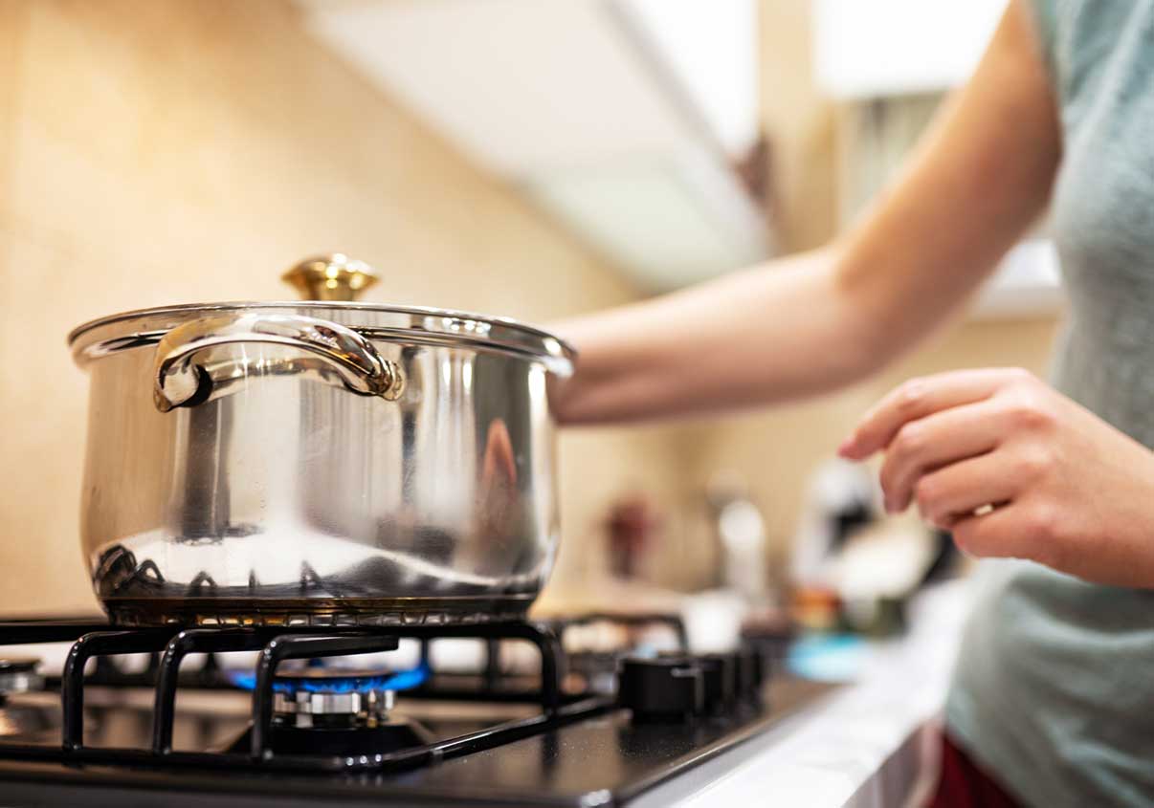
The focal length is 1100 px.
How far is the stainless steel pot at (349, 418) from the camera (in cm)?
42.5
